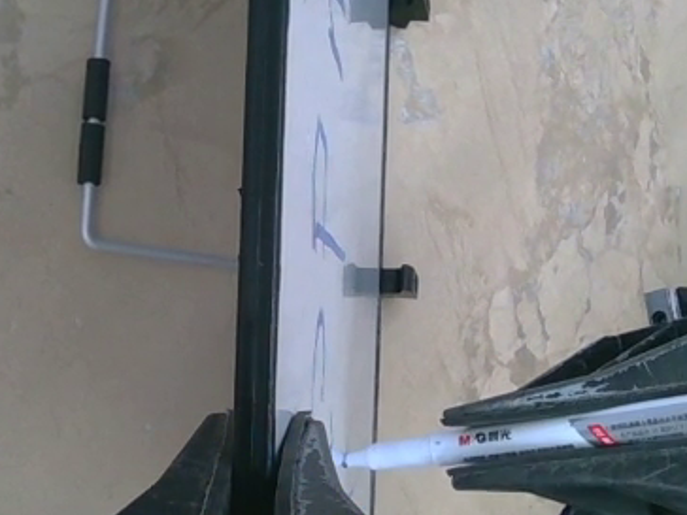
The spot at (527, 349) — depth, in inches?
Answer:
Looks like 19.5 inches.
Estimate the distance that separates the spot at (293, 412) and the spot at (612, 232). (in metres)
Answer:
0.456 metres
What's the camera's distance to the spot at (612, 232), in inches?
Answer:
I'd estimate 21.5 inches.
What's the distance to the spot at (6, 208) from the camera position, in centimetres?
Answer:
Around 33.3 centimetres.
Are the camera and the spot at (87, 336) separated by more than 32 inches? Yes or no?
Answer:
No.
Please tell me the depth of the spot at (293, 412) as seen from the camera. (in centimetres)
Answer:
Around 13.2 centimetres.
